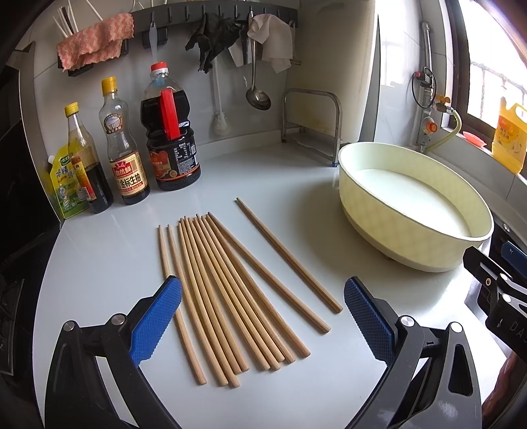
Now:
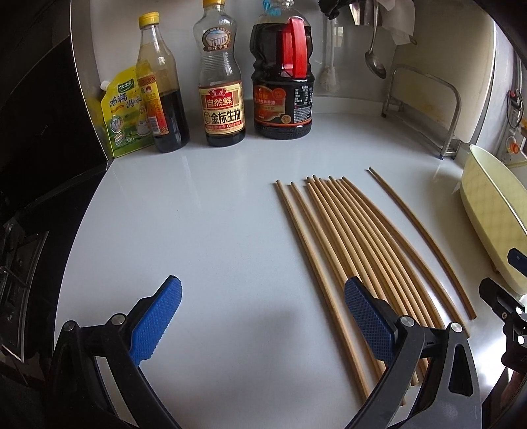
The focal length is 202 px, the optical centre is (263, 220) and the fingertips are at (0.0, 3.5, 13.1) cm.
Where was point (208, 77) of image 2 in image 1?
[113, 153]
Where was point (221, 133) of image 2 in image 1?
[130, 194]
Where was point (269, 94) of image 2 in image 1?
[158, 157]
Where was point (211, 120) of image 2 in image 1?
[121, 185]
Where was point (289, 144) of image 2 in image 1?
[182, 191]
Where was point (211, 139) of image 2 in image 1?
[125, 199]
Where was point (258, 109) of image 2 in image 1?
[155, 169]
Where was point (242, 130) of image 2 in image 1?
[146, 188]
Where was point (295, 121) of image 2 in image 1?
[181, 173]
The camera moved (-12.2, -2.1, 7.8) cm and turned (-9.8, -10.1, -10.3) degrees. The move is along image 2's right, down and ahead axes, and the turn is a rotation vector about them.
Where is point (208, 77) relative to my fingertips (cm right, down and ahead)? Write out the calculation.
In image 1: (113, 153)
Lens distortion: too large to triangulate
Depth ≈ 22.1 cm
Right of the camera ≈ -7.7 cm
Down from the camera ≈ -19.8 cm
From the fingertips = (right, down, depth) - fingertips = (-7.7, -19.8, 22.1) - (0.0, 3.5, 13.1) = (-7.7, -23.3, 9.0) cm
Between the fingers? no
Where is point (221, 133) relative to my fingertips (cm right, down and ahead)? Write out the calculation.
In image 1: (130, 194)
Lens distortion: too large to triangulate
Depth ≈ 28.0 cm
Right of the camera ≈ -6.3 cm
Down from the camera ≈ -13.0 cm
From the fingertips = (right, down, depth) - fingertips = (-6.3, -13.0, 28.0) - (0.0, 3.5, 13.1) = (-6.3, -16.5, 14.9) cm
Between the fingers? no
